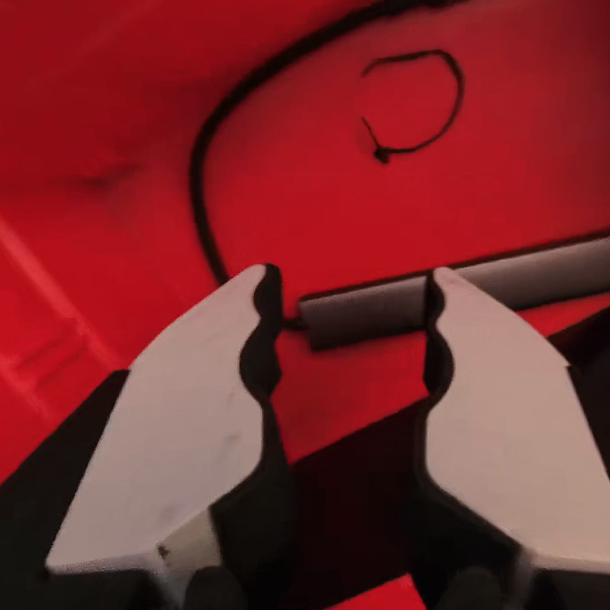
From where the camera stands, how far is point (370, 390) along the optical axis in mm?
198

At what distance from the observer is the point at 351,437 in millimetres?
197

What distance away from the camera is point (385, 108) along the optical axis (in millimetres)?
164

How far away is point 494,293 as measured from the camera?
0.561ft

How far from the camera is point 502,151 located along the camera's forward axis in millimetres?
163

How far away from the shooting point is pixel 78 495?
0.242ft

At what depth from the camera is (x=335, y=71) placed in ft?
0.535

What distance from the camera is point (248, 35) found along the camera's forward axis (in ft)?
0.434
